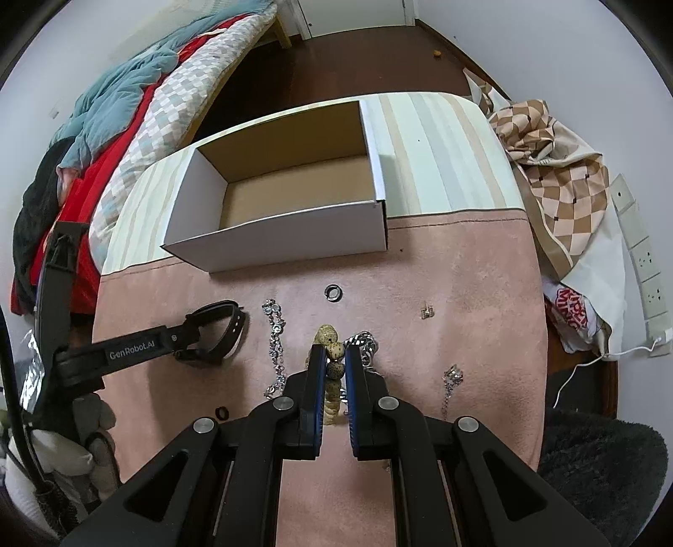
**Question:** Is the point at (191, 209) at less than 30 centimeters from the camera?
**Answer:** yes

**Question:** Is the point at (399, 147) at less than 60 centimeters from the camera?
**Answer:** yes

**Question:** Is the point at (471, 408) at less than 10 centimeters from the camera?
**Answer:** no

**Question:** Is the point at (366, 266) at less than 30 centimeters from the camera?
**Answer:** yes

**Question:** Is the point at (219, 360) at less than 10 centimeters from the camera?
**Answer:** no

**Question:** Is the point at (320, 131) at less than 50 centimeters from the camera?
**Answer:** yes

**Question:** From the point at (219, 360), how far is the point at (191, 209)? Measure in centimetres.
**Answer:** ~14.6 centimeters

